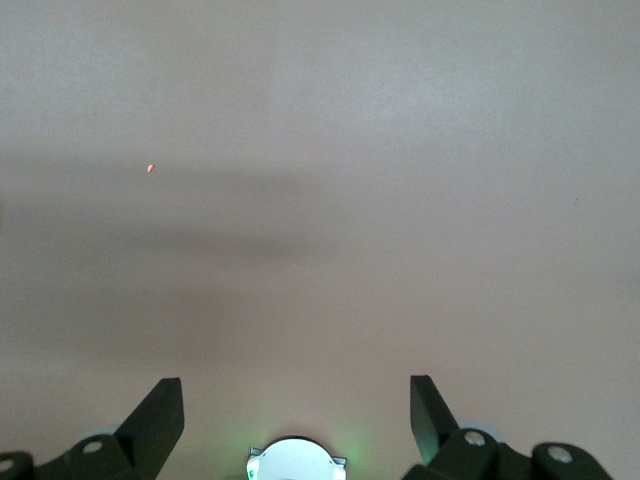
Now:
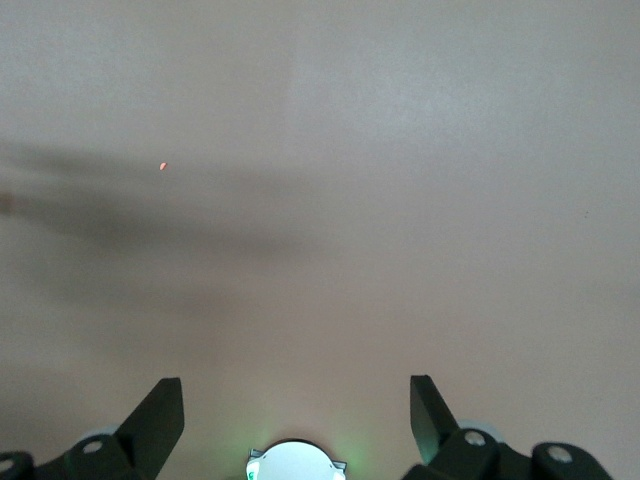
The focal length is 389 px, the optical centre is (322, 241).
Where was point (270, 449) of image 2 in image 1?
[270, 447]
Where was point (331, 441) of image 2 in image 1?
[331, 438]
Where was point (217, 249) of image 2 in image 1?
[208, 249]
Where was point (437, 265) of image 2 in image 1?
[428, 257]
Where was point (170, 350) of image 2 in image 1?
[166, 351]
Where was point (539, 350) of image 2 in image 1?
[535, 339]
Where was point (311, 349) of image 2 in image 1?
[306, 346]
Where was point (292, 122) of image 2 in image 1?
[276, 119]
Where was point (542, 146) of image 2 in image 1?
[529, 134]
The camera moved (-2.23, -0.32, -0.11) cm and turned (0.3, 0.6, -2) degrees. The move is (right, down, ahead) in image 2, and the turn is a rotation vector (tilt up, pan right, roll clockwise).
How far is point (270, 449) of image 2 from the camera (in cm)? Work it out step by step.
Match in image 1: (270, 447)
Lens distortion: small
With the camera's turn undone = (270, 447) rotated by (-0.3, -0.6, 2) degrees = (258, 448)
Parallax in x = 258 - 270 = -12 px
Pixels from centre = 258 - 322 = -64 px
Depth = (focal length × move right - pixels from centre × move ahead) / parallax = (389 × (-2.23) - (-64) × (-0.11)) / (-12) = (-867.47 - 7.04) / (-12) = -874.51 / (-12) = 72.9 cm
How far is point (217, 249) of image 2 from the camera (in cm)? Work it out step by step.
Match in image 1: (208, 249)
Lens distortion: small
With the camera's turn undone = (208, 249) rotated by (-0.3, -0.6, 2) degrees = (203, 247)
Parallax in x = 203 - 217 = -14 px
Pixels from centre = 203 - 322 = -119 px
Depth = (focal length × move right - pixels from centre × move ahead) / parallax = (389 × (-2.23) - (-119) × (-0.11)) / (-14) = (-867.47 - 13.09) / (-14) = -880.56 / (-14) = 62.9 cm
